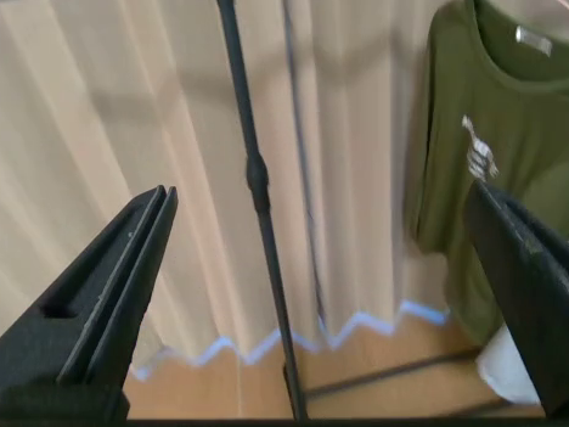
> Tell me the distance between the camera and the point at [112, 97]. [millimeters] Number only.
702
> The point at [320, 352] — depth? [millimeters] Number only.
1184
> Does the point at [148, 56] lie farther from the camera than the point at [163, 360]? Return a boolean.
false
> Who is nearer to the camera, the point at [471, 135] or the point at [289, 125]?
point at [471, 135]
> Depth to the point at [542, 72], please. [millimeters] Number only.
498
